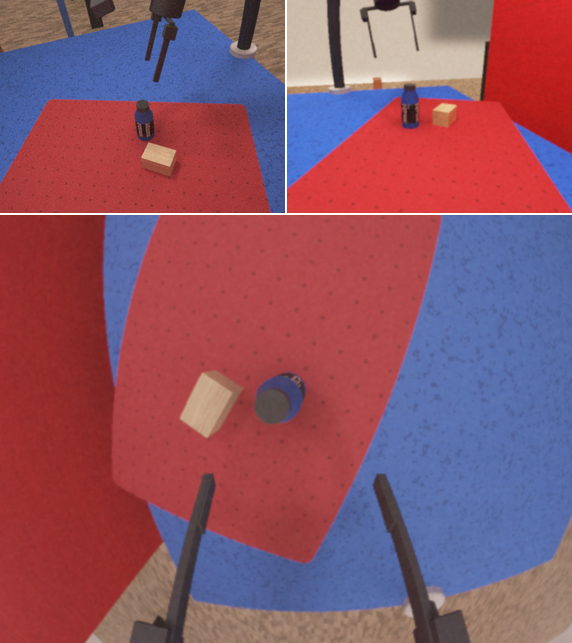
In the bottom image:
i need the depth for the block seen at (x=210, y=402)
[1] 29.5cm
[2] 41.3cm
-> [1]
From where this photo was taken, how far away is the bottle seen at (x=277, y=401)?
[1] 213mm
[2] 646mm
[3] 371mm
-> [1]
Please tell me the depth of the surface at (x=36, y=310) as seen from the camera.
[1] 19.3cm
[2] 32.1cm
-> [2]
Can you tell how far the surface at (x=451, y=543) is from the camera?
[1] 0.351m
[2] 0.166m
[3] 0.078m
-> [1]
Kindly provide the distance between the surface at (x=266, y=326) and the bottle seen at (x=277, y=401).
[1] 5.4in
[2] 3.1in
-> [1]
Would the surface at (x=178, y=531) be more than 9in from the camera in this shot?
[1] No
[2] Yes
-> [2]
